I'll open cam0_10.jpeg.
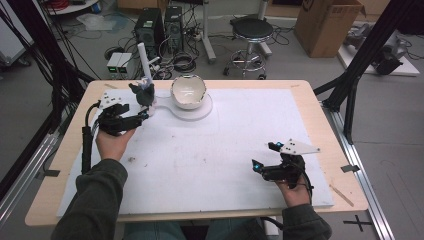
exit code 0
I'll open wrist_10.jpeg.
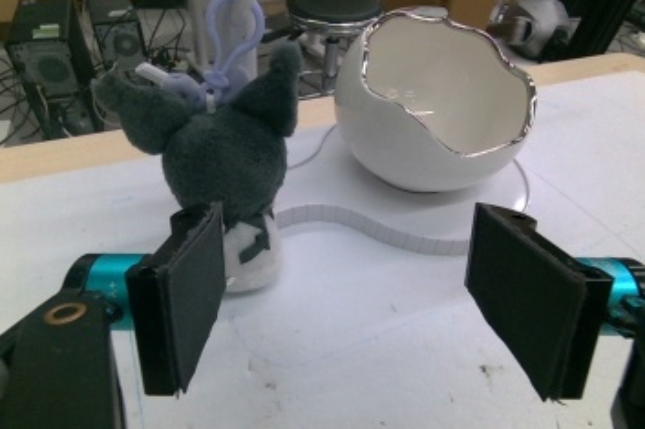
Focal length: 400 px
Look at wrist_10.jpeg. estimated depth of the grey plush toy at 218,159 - 18 cm
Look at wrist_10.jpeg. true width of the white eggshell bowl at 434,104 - 12 cm
